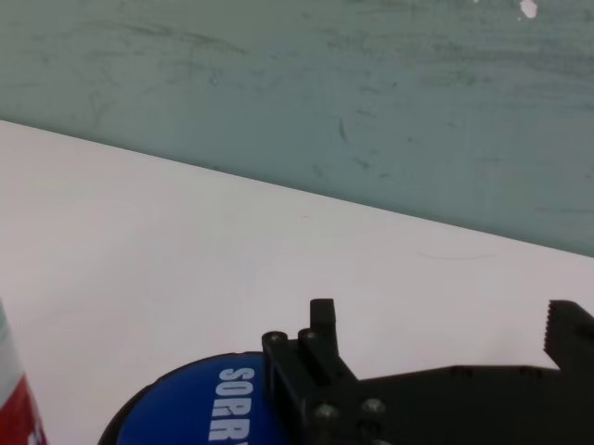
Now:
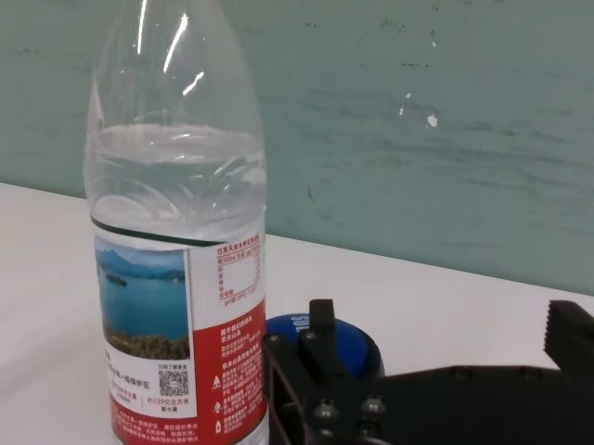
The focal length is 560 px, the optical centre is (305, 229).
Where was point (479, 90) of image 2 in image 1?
out of view
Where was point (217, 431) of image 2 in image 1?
out of view
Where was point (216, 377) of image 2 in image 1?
out of view
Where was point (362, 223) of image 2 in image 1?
[417, 175]
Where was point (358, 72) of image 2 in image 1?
out of view
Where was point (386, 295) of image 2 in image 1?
[440, 293]
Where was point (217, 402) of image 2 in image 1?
out of view
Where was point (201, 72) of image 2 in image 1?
out of view
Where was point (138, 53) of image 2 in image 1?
out of view
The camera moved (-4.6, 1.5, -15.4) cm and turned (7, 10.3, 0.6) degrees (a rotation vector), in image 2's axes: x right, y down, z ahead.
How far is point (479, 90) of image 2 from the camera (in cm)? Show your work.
In image 1: out of view, so can't triangulate
Depth ~ 43.2 cm
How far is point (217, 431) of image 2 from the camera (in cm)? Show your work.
In image 1: out of view, so can't triangulate
Depth ~ 20.9 cm
